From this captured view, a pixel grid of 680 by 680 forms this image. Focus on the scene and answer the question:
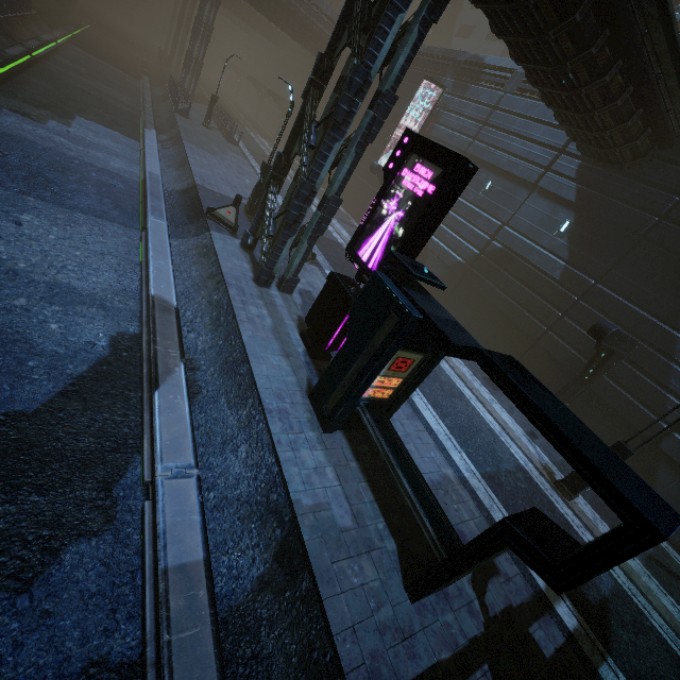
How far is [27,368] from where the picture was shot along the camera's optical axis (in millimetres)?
6480

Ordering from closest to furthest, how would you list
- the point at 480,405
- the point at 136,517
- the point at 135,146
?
the point at 136,517, the point at 480,405, the point at 135,146

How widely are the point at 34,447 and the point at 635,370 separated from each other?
19.0 m

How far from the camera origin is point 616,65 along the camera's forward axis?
10.6 meters

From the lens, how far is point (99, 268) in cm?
972

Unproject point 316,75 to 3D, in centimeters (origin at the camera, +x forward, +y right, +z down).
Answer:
(1036, -73, -804)

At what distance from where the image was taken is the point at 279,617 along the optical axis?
5059mm

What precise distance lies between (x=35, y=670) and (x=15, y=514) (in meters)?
1.95

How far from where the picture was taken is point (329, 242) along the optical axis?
67.1 ft

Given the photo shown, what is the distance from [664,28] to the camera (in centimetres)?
981

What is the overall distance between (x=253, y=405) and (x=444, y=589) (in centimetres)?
508

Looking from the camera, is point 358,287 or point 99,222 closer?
point 358,287

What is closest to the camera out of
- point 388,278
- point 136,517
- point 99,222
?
point 136,517

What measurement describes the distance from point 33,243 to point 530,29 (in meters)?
15.4

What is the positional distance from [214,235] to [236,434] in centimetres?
850

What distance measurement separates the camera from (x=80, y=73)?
2516 cm

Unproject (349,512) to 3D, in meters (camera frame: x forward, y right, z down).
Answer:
(6.37, 0.17, 3.23)

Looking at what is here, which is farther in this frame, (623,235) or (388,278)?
(623,235)

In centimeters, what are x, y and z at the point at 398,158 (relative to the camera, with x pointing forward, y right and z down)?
(816, 142, -435)

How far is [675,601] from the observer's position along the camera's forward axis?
972cm

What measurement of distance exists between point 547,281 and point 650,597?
12.8m

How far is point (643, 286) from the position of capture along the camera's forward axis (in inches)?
560

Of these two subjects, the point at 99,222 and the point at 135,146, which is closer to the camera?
the point at 99,222
